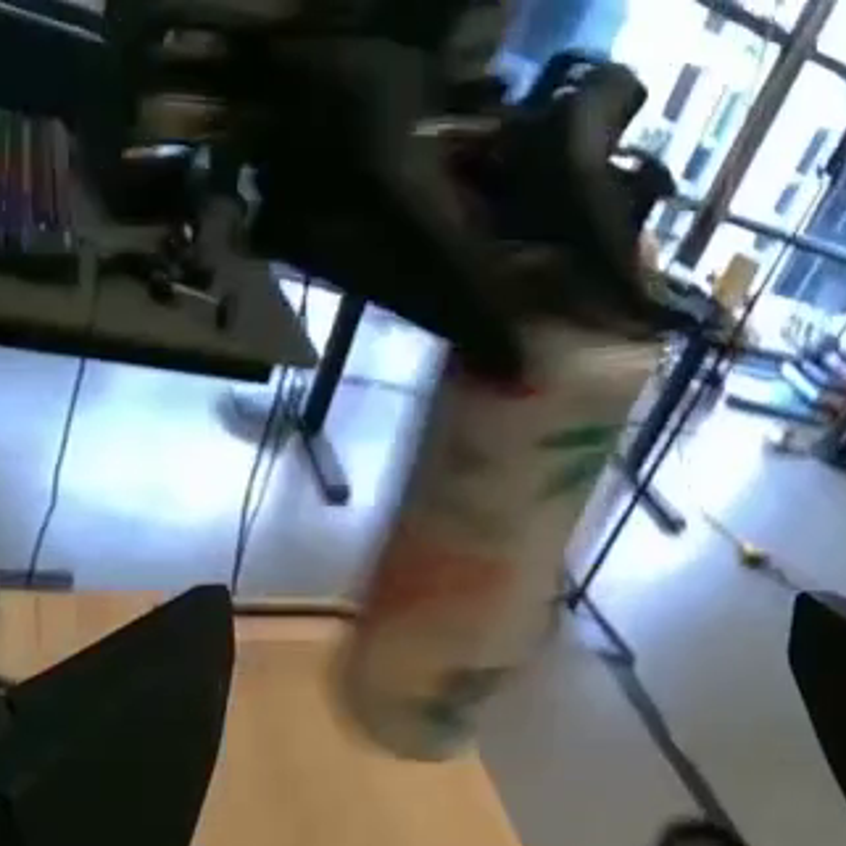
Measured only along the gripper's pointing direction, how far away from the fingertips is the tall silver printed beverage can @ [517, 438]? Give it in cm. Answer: 9.7 centimeters
